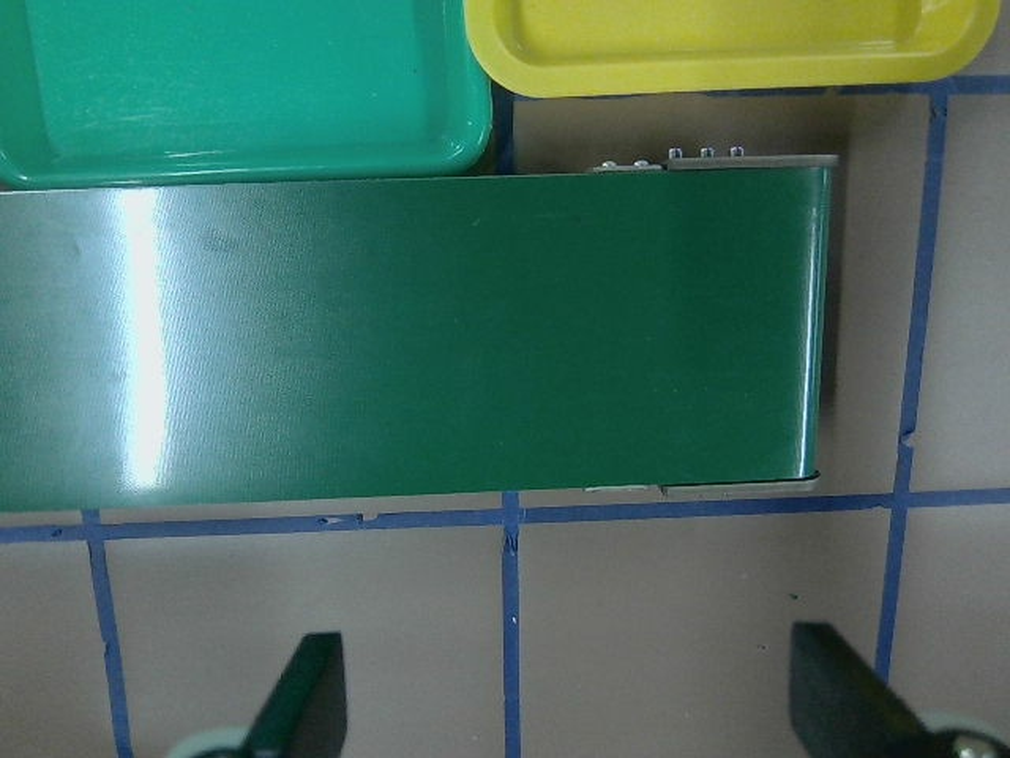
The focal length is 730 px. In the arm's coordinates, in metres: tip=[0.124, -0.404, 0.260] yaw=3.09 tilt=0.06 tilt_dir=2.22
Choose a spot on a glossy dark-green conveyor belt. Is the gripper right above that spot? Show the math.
Glossy dark-green conveyor belt: at (240, 343)
Spot straight below the gripper: (518, 437)
Offset right in the picture: about -0.128 m
Offset up in the picture: about 0.049 m
Picture right, in the arm's axes = (cos(yaw), sin(yaw)) = (cos(3.09), sin(3.09)) = (-0.999, 0.052)
Picture up, in the arm's axes = (-sin(yaw), cos(yaw)) = (-0.052, -0.999)
Move = offset right * picture right + offset up * picture up = -0.128 * (-0.999, 0.052) + 0.049 * (-0.052, -0.999) = (0.125, -0.056) m
Goal = tip + move = (0.124, -0.404) + (0.125, -0.056) = (0.249, -0.460) m
Distance to move = sqrt(0.125^2 + (-0.056)^2) = 0.137 m
Lined up (within 0.02 m)? 0.137 >= 0.02, so no
